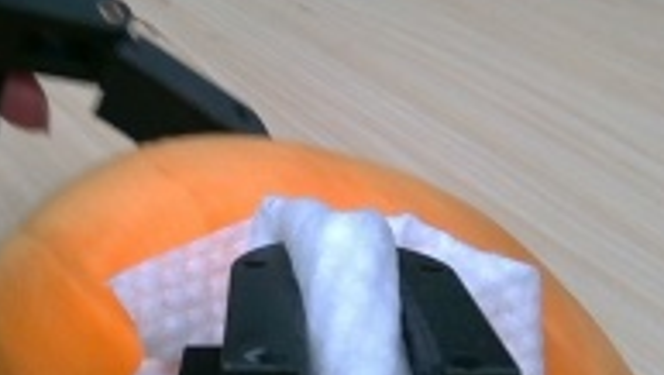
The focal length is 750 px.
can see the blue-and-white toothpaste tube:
no
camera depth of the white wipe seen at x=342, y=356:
3.3in
